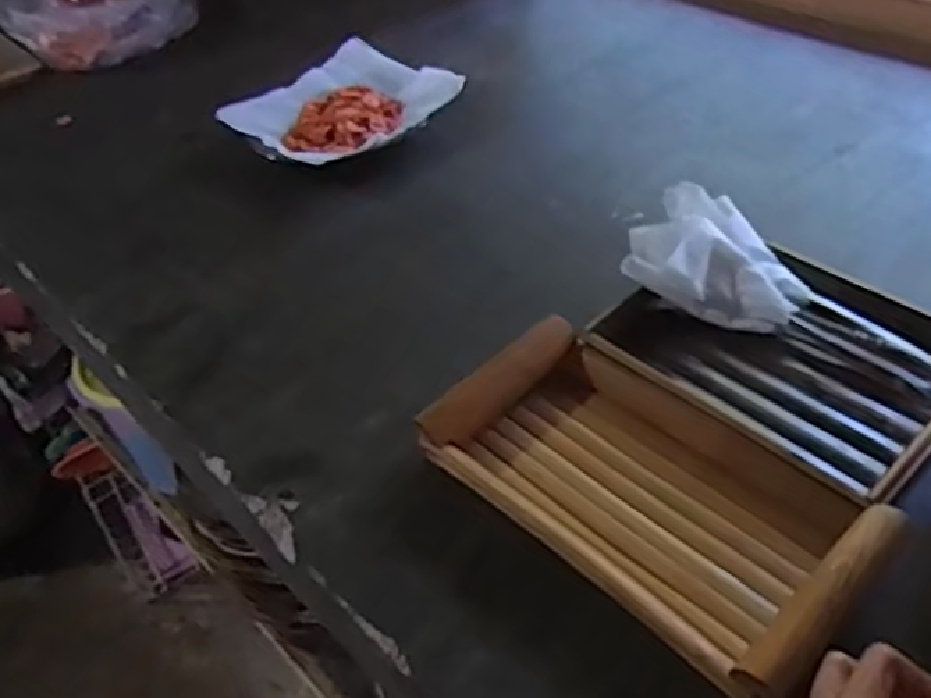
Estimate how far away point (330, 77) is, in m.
0.869
